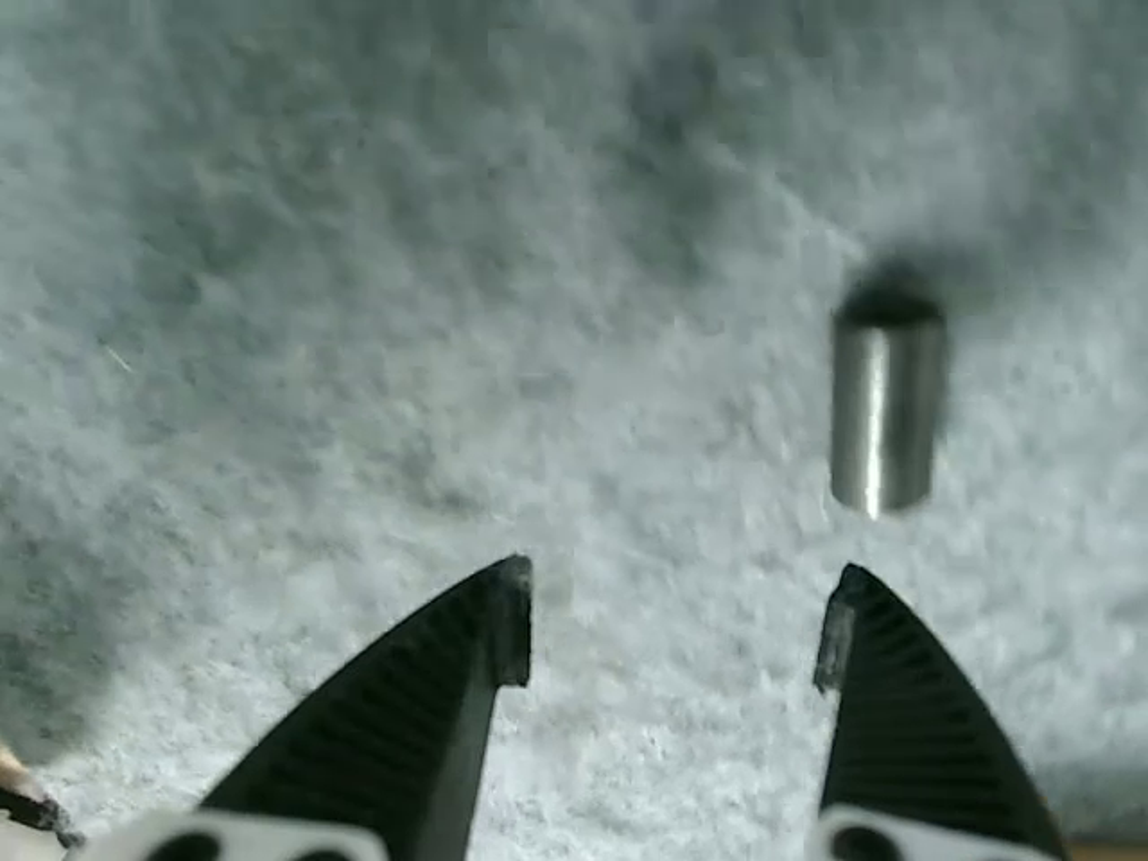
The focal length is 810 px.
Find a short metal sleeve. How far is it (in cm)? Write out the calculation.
Location: (887, 404)
Edges: (889, 291), (889, 512)
Size in pixels = 512 - 291 = 221 px
Physical size ≈ 3.8 cm
Depth = focal length * physical size / size in pixels = 810 * 3.8 / 221 = 13.9 cm
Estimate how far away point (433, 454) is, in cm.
16.4
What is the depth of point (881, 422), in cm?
13.6
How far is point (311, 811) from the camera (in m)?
0.079
